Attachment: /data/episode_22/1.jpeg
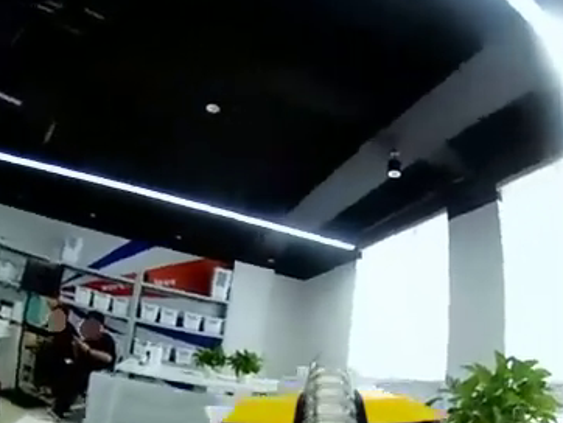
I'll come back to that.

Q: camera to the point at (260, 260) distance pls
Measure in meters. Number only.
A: 5.53
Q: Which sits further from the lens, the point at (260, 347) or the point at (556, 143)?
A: point at (260, 347)
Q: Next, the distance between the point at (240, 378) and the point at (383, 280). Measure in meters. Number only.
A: 2.05
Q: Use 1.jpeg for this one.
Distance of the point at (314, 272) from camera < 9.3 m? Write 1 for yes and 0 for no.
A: 1
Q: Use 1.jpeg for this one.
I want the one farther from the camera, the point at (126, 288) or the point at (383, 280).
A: point at (126, 288)
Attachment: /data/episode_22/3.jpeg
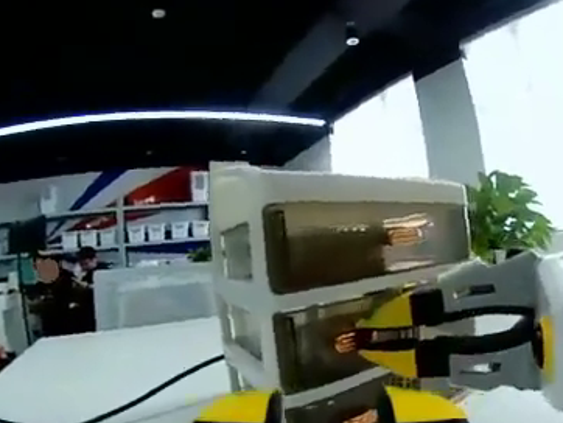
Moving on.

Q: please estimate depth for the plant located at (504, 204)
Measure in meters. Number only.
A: 0.74
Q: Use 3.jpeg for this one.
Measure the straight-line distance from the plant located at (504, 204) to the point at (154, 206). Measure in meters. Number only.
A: 4.93
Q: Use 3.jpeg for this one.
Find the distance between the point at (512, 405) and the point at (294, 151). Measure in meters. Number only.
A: 5.46
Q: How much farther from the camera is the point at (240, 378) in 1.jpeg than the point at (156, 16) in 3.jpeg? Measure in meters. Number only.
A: 1.04
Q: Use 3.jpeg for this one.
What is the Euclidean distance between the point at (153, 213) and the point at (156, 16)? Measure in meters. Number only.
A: 3.46
